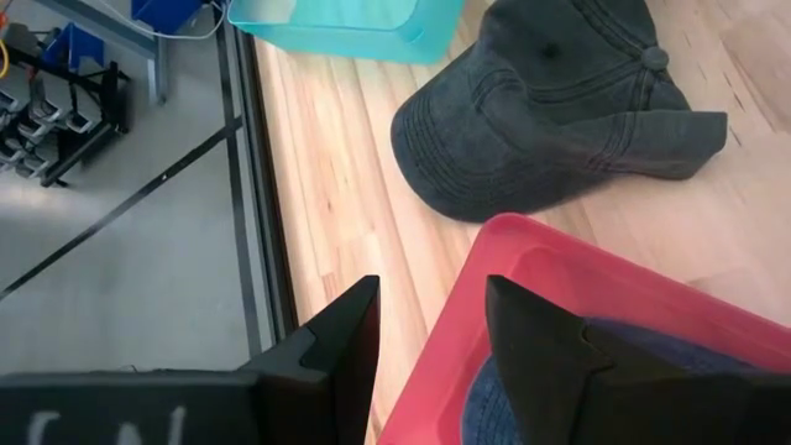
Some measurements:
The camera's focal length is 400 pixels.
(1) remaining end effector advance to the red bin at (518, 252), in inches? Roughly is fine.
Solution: Approximately 7 in
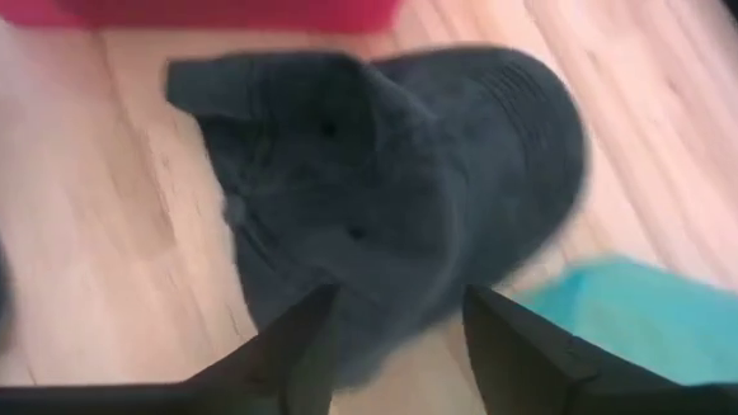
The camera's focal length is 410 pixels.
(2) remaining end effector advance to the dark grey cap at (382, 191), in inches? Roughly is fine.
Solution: Approximately 4 in
